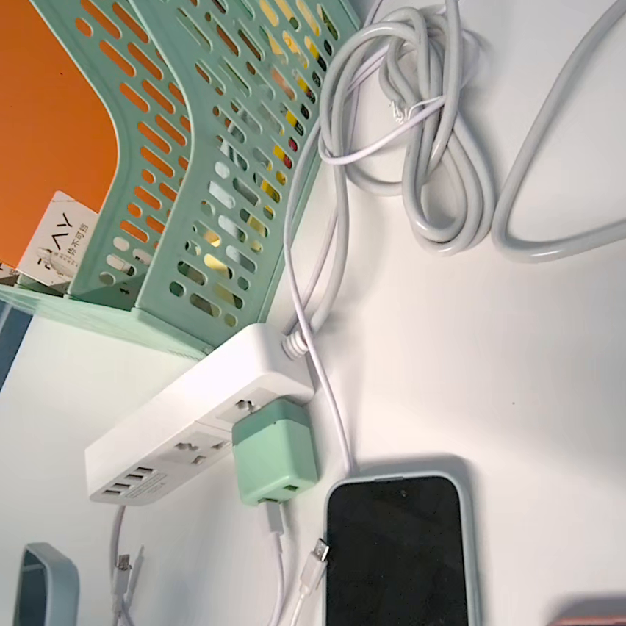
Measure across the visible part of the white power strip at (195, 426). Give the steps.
Actual span ≈ 5.4 cm
Opposite edges: (168, 386), (217, 459)
Span in the image = sqrt((217 - 168)^2 + (459 - 386)^2) = 88 px
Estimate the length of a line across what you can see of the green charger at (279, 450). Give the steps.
Actual span ≈ 4.4 cm
Opposite edges: (234, 458), (313, 445)
Span in the image = sqrt((313 - 234)^2 + (458 - 445)^2) = 80 px
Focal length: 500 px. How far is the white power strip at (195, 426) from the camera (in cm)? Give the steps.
Distance = focal length * actual span / span in the image = 500 * 5.4 / 88 = 30.7 cm
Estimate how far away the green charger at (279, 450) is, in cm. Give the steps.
Distance = focal length * actual span / span in the image = 500 * 4.4 / 80 = 27.5 cm
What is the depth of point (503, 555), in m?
0.210
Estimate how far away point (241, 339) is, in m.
0.266
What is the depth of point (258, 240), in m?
0.319
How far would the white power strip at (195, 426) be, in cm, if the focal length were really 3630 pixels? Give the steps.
Distance = focal length * actual span / span in the image = 3630 * 5.4 / 88 = 222.8 cm
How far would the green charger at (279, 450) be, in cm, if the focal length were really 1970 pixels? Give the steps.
Distance = focal length * actual span / span in the image = 1970 * 4.4 / 80 = 108.3 cm
